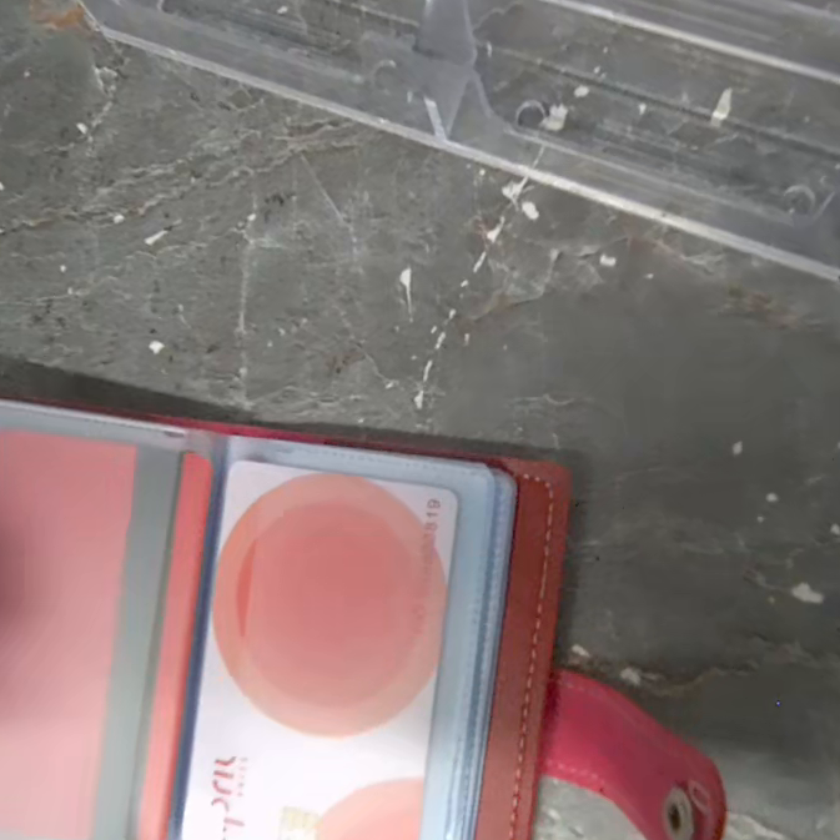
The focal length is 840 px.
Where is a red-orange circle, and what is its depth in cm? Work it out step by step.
Location: (331, 568)
Edges: (214, 596), (442, 614)
Size in the image = √((442 − 214)² + (614 − 596)²) = 229 px
Actual size ≈ 5.4 cm
Depth = focal length × actual size / size in the image = 840 × 5.4 / 229 = 19.8 cm
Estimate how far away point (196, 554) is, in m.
0.20
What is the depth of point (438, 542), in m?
0.18
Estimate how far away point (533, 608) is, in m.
0.18
